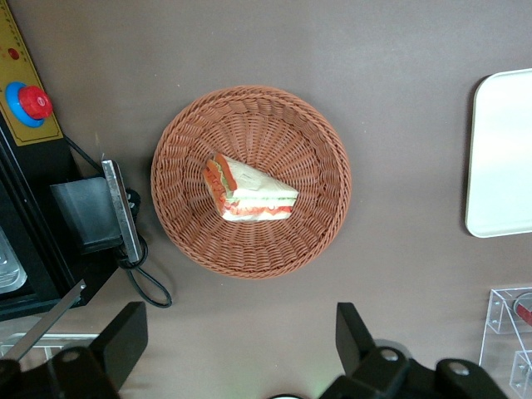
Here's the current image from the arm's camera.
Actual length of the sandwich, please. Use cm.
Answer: About 14.1 cm.
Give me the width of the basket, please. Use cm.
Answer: About 29.3 cm.
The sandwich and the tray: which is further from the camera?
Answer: The tray.
